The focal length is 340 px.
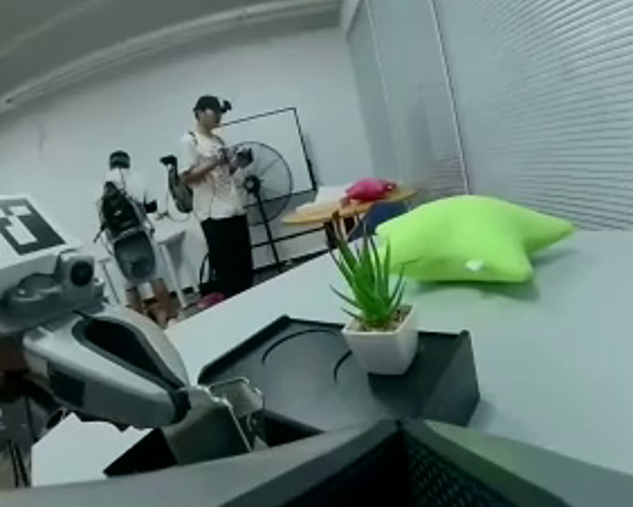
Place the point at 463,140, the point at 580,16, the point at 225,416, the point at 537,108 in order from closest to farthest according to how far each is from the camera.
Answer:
1. the point at 225,416
2. the point at 580,16
3. the point at 537,108
4. the point at 463,140

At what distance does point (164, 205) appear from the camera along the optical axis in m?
3.645

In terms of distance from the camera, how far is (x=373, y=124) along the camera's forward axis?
2.997 metres

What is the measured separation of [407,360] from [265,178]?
10.559 feet

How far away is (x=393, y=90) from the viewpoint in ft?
7.231

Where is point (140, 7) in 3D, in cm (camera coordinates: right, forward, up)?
(-188.2, 295.7, 239.4)

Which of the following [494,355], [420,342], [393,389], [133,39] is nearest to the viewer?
[393,389]

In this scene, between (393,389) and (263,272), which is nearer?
(393,389)

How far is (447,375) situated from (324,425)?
3.90 inches

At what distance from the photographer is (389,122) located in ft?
8.205

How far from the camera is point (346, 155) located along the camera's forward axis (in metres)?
3.482

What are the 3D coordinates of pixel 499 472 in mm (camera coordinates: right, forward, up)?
(41, 64, -53)

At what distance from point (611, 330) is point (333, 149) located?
3.404 meters

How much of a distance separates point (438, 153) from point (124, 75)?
11.504 feet

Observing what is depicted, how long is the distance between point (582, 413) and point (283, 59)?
384.6 centimetres

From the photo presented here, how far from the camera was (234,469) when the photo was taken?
3.11 inches

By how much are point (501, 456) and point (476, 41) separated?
1439 mm

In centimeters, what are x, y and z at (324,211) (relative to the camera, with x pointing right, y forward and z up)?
(4.4, 209.1, 25.4)

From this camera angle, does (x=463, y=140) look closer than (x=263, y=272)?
Yes

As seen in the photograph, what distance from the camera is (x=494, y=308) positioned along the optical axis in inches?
16.94

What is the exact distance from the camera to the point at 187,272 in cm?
394.1

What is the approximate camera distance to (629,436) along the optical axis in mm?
166

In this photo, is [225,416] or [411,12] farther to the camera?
[411,12]
